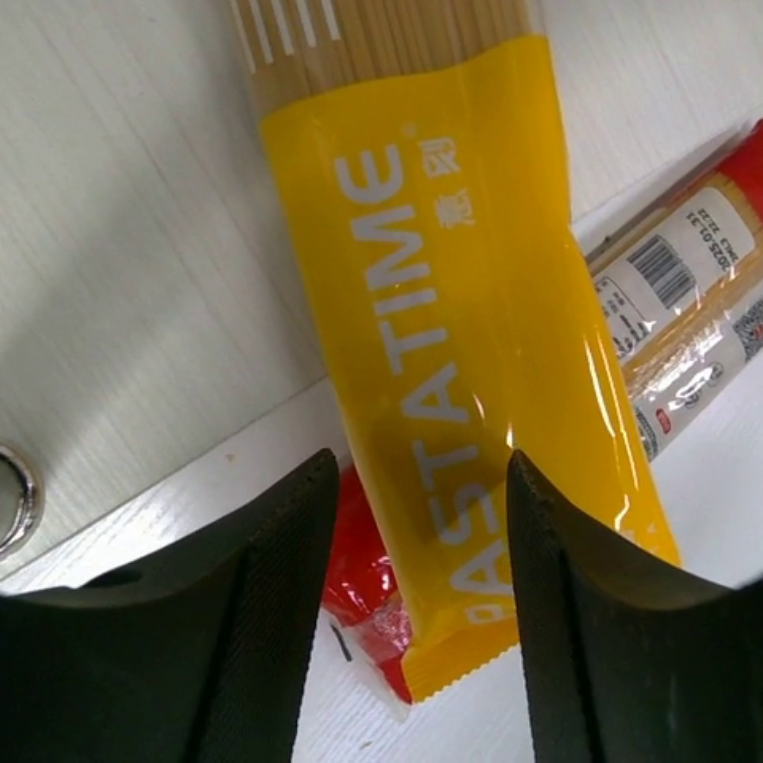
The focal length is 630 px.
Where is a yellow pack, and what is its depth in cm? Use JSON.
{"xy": [414, 134], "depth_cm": 15.0}
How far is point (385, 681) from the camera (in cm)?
22.2
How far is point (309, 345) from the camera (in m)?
0.167
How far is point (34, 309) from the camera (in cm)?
14.6
